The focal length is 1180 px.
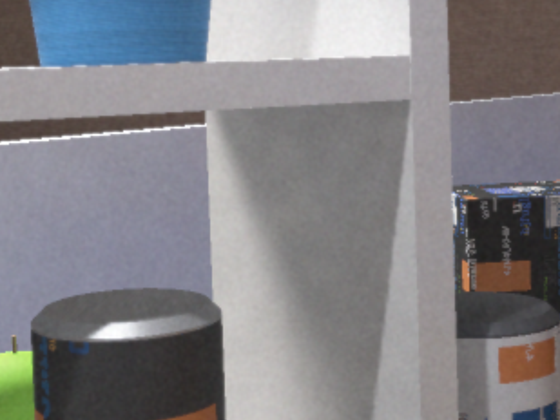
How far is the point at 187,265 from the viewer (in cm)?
124.8

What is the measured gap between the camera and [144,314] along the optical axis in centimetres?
40.1

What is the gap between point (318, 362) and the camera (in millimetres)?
490

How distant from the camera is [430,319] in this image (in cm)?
41.4

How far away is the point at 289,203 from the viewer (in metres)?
0.503

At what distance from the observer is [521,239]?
1.794 ft
